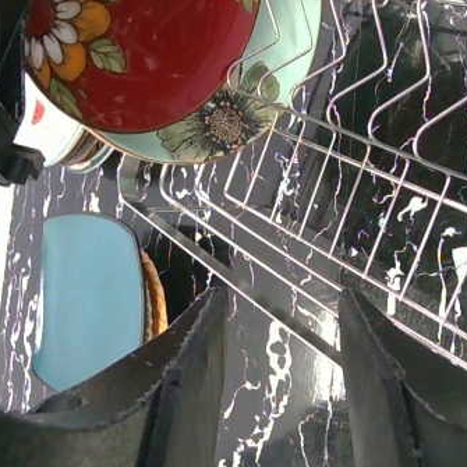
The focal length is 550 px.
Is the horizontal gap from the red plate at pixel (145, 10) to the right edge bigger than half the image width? yes
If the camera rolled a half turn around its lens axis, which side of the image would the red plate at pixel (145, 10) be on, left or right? right
